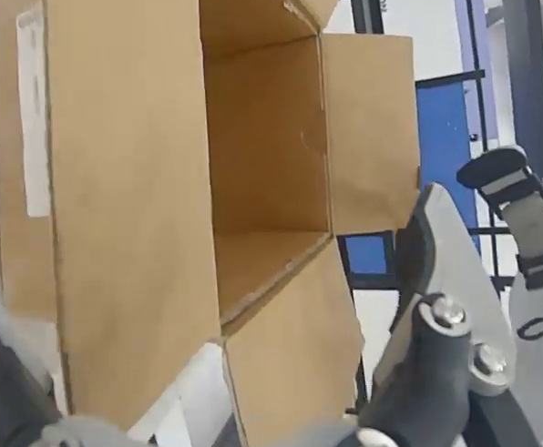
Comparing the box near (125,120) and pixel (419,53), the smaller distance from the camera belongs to the box near (125,120).
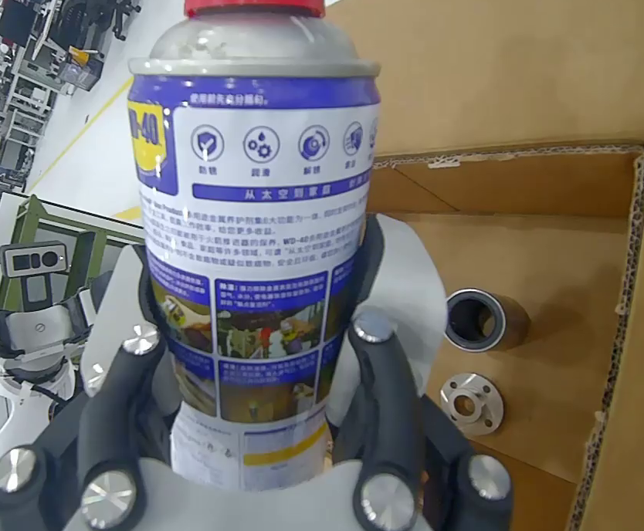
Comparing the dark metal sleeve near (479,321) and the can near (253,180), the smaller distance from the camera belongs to the can.
